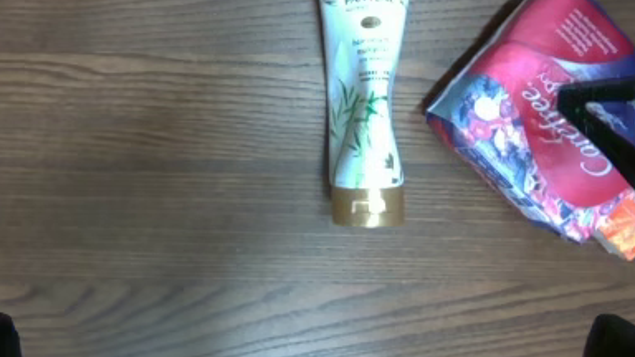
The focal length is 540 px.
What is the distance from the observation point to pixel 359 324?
1.329 ft

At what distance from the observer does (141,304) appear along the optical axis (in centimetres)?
38.4

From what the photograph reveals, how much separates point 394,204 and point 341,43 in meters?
0.11

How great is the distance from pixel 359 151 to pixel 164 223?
148mm

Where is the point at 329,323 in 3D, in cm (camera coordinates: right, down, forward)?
(0.8, 10.6, 40.2)

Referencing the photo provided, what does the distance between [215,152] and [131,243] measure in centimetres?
8.8

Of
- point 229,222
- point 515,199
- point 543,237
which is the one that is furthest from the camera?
point 543,237

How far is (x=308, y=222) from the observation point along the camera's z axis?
388 mm

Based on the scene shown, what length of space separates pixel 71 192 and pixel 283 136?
153 mm

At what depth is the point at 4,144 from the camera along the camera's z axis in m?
0.35

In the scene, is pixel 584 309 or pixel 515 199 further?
pixel 584 309

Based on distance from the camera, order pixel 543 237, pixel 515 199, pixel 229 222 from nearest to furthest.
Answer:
pixel 515 199 → pixel 229 222 → pixel 543 237

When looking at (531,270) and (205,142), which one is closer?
(205,142)

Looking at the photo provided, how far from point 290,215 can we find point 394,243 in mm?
79

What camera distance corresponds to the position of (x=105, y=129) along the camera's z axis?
361 mm

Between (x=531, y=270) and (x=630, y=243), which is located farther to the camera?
(x=531, y=270)

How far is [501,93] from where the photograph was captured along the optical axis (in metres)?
0.33

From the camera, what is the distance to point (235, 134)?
1.222ft

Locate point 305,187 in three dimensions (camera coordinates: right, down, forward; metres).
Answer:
(-0.009, 0.006, 0.384)

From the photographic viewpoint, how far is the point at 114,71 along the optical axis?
356 mm

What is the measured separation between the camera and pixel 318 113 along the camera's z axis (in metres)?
0.38

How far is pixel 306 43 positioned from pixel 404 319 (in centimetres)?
21.5

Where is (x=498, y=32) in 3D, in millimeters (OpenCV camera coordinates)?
(119, -97, 355)
